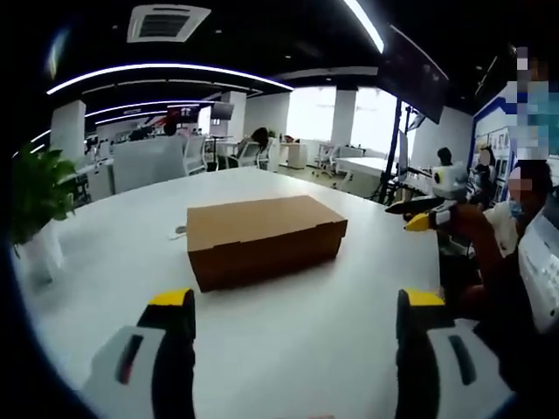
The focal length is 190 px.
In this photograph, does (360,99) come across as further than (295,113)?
No

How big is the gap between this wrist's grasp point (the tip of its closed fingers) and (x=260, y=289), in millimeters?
196

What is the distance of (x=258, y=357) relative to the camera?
178mm

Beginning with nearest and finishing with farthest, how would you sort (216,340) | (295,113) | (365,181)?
(216,340)
(365,181)
(295,113)

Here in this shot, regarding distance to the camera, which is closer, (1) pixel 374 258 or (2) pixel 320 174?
(1) pixel 374 258

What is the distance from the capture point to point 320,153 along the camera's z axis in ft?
15.459

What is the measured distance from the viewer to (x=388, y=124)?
3.848 m

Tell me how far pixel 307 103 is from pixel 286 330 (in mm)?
5822

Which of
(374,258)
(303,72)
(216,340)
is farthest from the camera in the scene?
(303,72)

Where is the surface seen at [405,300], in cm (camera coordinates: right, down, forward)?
(6.4, 5.0, 8.0)

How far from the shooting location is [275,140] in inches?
163.15

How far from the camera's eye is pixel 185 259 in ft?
1.076

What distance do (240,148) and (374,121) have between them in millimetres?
3494

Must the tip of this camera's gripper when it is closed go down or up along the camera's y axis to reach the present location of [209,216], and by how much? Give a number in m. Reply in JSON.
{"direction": "up", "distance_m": 0.040}

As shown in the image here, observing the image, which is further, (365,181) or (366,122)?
(366,122)

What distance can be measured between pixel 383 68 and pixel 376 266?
0.757m

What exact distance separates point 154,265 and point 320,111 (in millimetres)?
5509

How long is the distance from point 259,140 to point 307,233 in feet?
9.683

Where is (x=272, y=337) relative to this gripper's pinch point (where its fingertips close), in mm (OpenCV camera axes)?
(-24, 124, 86)

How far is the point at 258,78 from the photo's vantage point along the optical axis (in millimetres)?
3825

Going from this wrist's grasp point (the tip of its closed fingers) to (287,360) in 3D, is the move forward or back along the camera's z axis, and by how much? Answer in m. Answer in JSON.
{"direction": "forward", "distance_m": 0.054}

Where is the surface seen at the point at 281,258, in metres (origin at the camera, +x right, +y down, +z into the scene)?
(-0.019, 0.085, 0.320)

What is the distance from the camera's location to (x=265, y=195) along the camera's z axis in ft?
2.357

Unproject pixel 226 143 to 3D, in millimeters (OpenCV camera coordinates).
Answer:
(-1353, -1396, 3448)

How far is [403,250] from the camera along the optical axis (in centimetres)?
43.1

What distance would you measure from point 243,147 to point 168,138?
2.026m

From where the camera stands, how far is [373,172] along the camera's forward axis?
2.051 m
